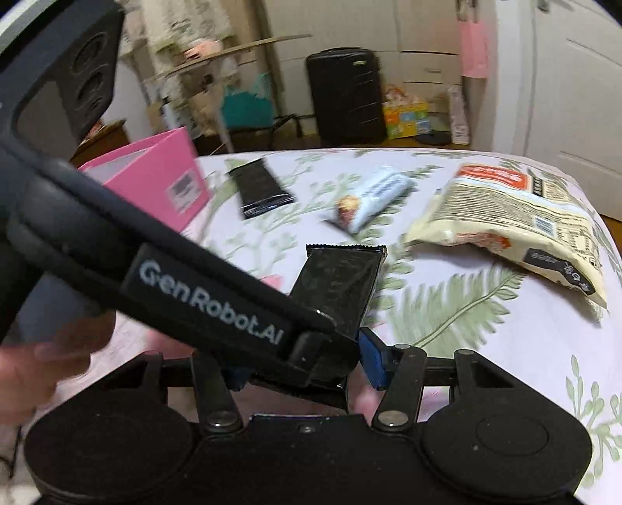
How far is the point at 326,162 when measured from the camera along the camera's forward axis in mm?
378

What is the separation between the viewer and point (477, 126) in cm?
111.0

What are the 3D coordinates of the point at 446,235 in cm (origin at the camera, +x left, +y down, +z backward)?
(-10.2, -2.5, -19.3)

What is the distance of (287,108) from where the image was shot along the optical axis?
1568mm

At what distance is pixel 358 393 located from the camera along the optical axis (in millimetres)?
154

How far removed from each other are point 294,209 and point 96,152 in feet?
4.466

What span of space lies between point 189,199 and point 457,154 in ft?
1.226

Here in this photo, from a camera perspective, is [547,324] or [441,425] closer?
[441,425]

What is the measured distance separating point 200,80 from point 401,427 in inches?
70.82

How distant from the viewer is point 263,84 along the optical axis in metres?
1.348

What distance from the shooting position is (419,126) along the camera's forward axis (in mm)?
1421

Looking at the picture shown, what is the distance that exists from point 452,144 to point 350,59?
2.376 feet

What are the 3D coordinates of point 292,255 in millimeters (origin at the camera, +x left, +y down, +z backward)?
(12, -13, -258)

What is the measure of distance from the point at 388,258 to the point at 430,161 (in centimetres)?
20.0

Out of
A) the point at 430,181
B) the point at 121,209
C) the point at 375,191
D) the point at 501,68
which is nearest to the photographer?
the point at 121,209

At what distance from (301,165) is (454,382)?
35.7 centimetres

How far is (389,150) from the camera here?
1.263ft

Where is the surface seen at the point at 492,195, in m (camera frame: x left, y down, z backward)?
(-0.154, -0.062, -0.199)

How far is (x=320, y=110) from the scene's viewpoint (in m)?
1.375

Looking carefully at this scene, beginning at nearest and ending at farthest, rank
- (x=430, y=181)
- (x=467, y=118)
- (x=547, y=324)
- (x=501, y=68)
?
(x=547, y=324)
(x=430, y=181)
(x=501, y=68)
(x=467, y=118)

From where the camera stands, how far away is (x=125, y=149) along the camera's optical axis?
361 millimetres

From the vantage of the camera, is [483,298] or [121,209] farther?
[483,298]

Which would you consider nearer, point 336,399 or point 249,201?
point 336,399
